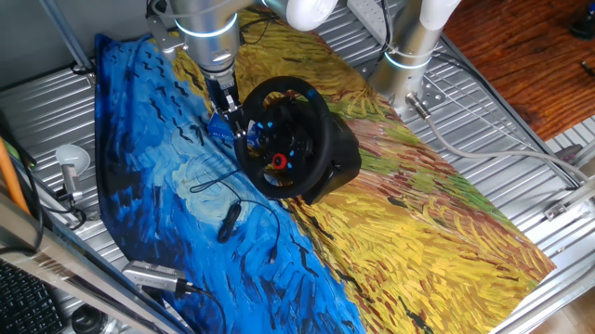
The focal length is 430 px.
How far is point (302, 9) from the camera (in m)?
0.61
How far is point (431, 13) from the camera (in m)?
0.90
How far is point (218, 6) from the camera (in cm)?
63.6
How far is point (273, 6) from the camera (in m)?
0.64
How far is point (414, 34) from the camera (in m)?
0.98
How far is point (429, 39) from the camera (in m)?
0.99
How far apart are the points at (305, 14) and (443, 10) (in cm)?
43.6
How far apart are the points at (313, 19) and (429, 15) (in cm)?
38.9
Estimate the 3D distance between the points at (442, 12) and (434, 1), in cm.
5.5
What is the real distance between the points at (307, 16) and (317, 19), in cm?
2.7
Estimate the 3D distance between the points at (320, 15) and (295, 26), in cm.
4.1
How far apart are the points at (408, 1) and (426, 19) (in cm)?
5.5
